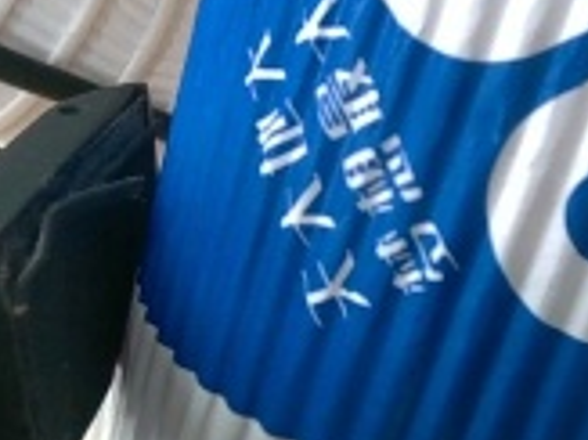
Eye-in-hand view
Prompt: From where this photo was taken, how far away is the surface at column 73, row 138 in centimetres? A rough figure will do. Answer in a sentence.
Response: The surface at column 73, row 138 has a depth from the camera of 8 centimeters.

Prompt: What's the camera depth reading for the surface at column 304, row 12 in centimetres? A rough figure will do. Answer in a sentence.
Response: In camera coordinates, the surface at column 304, row 12 has a depth of 6 centimeters.

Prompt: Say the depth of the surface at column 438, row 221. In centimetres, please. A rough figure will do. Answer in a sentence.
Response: The z-distance from the camera to the surface at column 438, row 221 is 5 centimeters.

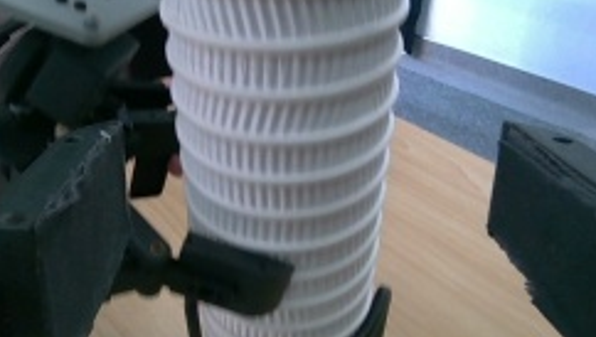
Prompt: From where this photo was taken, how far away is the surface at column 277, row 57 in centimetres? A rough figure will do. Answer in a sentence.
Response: The surface at column 277, row 57 has a depth from the camera of 14 centimeters.

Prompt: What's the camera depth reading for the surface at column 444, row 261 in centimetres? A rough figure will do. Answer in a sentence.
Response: In camera coordinates, the surface at column 444, row 261 has a depth of 44 centimeters.

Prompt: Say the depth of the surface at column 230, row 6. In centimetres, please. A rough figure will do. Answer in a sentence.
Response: The z-distance from the camera to the surface at column 230, row 6 is 14 centimeters.

